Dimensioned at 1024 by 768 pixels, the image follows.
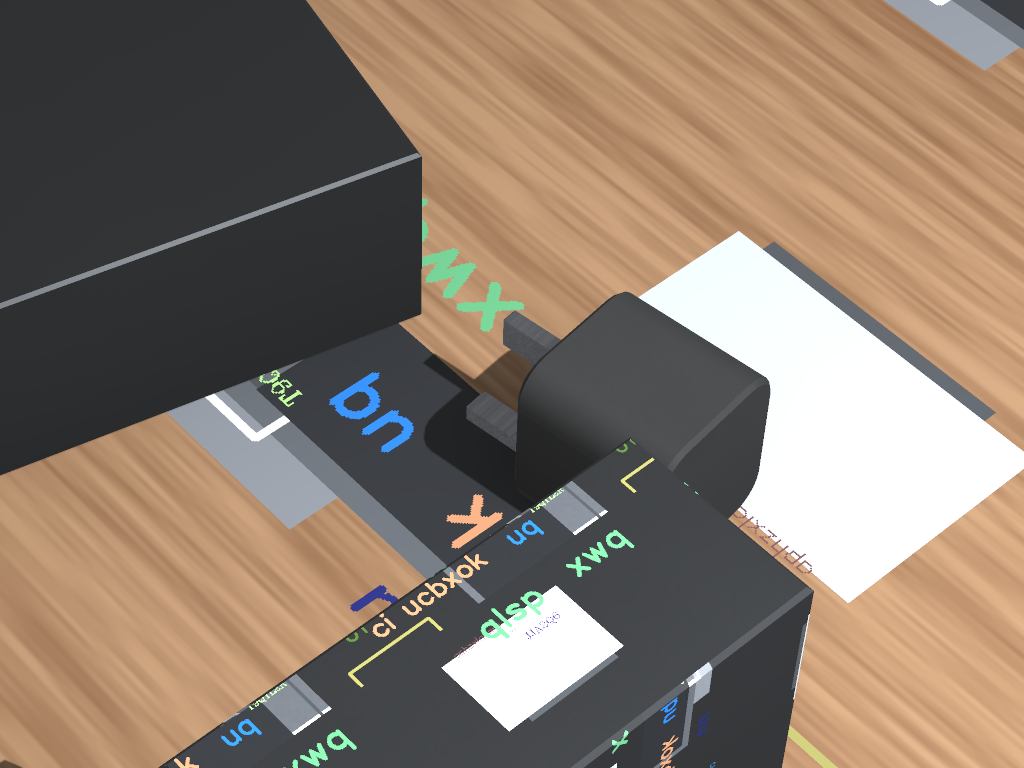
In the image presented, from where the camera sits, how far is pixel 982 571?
23.85 inches

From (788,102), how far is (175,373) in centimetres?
18.3

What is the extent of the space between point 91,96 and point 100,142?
0.050 feet

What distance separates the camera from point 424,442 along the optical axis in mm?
626

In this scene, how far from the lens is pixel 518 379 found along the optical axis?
25.16 inches

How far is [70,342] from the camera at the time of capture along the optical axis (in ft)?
1.956

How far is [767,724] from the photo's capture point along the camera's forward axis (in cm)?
40.1

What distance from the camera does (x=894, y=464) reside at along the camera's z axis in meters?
0.625

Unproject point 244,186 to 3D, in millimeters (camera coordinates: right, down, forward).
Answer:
(-59, -43, 603)

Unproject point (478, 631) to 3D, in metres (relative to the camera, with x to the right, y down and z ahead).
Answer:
(-0.005, 0.034, 0.376)

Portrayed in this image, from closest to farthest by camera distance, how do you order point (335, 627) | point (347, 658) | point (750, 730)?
point (347, 658) < point (750, 730) < point (335, 627)

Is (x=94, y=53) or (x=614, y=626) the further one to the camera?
(x=94, y=53)

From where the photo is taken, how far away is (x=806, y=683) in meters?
0.585

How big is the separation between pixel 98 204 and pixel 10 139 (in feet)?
0.096

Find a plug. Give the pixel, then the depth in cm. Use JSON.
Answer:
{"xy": [626, 397], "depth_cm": 57.9}

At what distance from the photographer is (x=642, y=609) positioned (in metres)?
0.379

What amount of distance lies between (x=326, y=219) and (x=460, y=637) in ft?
0.814

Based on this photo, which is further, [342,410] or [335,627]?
[342,410]
